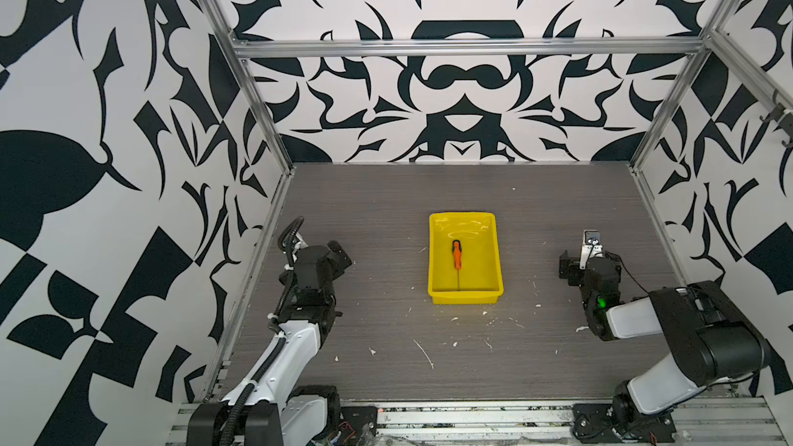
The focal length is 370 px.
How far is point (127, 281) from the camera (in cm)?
65.2
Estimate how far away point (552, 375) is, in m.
0.821
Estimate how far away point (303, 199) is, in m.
1.220
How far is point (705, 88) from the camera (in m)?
0.996
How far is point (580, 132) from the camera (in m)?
1.192
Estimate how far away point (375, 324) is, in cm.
90.1
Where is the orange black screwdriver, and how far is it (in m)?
(456, 246), 1.001 m
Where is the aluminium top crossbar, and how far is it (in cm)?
(331, 47), 95.5 cm
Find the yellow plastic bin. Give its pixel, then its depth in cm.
(480, 283), 96.7 cm
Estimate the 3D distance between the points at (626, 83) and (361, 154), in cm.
84.4
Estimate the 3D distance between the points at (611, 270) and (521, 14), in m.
0.636
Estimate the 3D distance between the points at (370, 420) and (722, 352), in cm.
63.3
